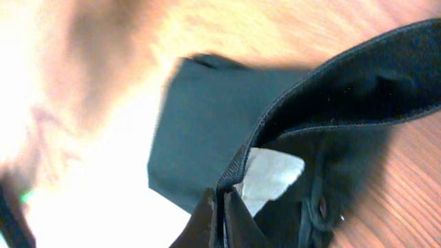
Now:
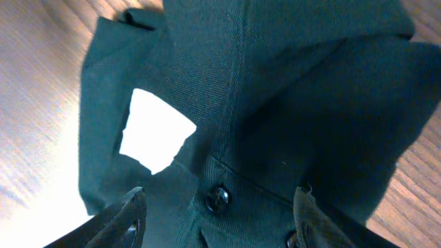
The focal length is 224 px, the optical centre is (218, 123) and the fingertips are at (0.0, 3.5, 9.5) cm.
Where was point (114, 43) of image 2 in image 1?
[194, 74]
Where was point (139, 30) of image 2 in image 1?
[210, 69]
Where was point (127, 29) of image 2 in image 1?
[202, 67]
